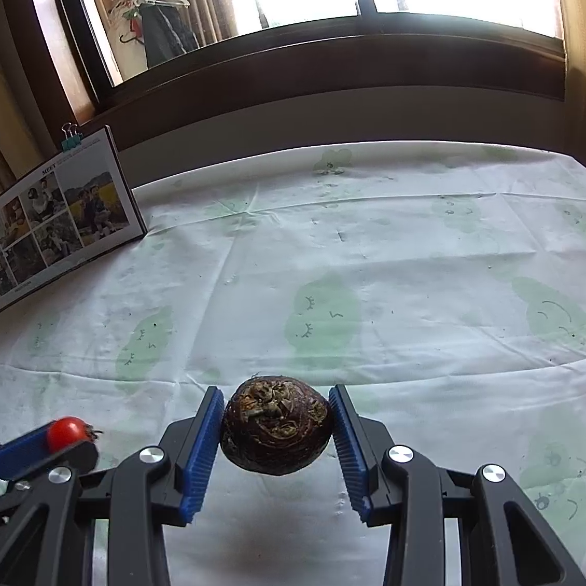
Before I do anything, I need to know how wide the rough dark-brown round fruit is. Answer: 1.5in wide.
